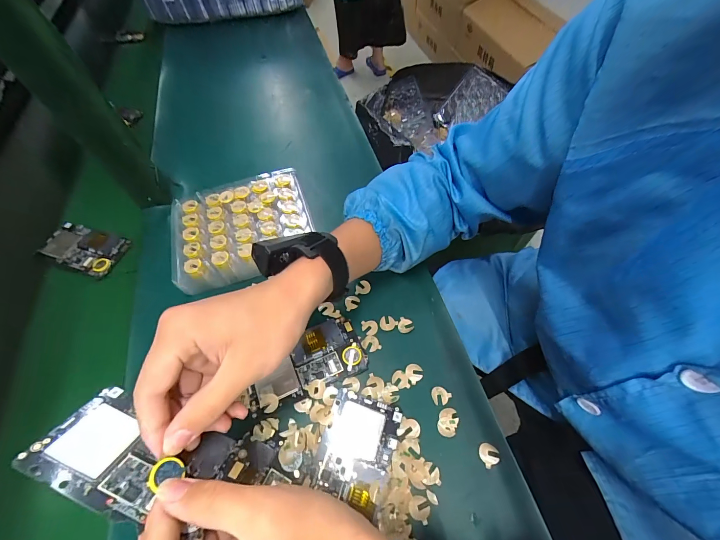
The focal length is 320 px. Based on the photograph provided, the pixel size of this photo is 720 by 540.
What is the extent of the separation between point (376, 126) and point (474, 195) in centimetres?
36.6

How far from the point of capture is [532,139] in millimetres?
257

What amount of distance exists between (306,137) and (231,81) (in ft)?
0.944

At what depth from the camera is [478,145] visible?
31.9 cm

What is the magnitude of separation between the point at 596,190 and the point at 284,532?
0.979ft

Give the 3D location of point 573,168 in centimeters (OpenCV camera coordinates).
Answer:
(15.3, -7.3, 22.7)

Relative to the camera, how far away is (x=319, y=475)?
0.926ft

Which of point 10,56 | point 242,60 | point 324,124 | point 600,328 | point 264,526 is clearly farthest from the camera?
point 242,60

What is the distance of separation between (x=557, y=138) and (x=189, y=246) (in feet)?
1.282

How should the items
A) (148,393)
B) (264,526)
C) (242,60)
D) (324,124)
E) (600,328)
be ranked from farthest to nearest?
(242,60) > (324,124) > (600,328) > (148,393) > (264,526)

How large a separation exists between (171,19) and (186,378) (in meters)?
0.926

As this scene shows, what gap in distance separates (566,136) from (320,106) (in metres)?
0.490

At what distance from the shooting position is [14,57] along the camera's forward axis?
28.9 centimetres

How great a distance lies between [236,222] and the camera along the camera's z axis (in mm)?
404

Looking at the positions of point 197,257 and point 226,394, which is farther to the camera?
point 197,257

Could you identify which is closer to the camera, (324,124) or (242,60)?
(324,124)

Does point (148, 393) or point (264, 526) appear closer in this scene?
point (264, 526)

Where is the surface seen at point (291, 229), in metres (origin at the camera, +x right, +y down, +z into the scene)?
(-0.085, -0.050, 0.391)

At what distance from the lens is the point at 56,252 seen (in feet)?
1.446

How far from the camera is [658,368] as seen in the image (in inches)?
8.57

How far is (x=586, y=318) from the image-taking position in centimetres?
27.4

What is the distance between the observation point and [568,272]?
29.2 centimetres

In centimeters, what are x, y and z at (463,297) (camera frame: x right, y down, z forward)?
(17.2, 4.5, 52.5)
